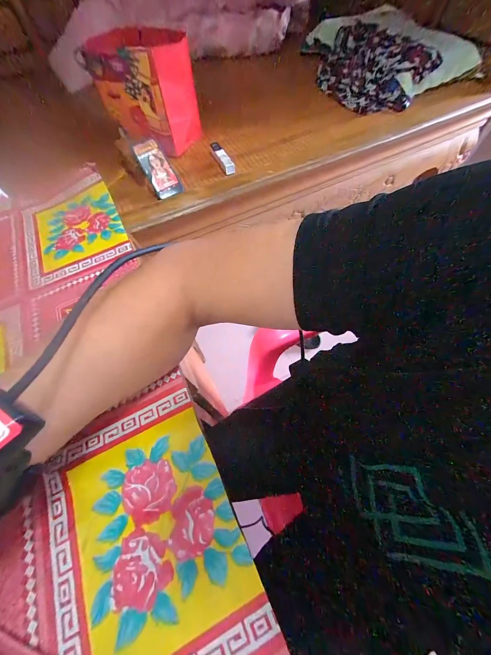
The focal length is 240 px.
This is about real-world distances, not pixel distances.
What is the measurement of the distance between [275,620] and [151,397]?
15.3cm

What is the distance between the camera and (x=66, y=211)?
1.015ft

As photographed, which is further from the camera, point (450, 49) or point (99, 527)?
point (450, 49)

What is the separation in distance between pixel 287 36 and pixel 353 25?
40.1cm

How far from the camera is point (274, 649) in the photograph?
0.128m

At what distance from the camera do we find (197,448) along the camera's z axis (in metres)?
0.172

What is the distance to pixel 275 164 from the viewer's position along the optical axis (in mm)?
760

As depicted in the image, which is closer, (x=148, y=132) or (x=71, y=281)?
(x=71, y=281)

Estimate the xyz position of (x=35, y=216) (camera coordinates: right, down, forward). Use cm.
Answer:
(-26.8, -14.2, 31.1)

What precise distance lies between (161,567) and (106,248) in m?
0.288

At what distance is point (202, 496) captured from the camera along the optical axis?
15.7 cm

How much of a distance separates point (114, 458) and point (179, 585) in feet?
0.278

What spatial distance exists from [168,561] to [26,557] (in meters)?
0.091

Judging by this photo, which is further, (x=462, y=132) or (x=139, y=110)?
(x=462, y=132)

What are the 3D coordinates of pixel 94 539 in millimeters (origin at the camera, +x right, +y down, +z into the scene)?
(-95, 134, 154)

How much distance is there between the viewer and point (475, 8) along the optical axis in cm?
82.2

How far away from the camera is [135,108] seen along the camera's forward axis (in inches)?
27.10

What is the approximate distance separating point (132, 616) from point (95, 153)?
1.122 m

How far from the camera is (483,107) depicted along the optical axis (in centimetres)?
85.7

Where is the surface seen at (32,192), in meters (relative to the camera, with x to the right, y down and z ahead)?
(-0.838, -0.534, 0.961)

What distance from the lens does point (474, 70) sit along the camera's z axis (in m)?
0.846

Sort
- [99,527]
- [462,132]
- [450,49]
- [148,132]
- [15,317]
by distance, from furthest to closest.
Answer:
1. [462,132]
2. [450,49]
3. [148,132]
4. [15,317]
5. [99,527]

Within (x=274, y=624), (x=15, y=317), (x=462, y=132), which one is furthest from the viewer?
(x=462, y=132)
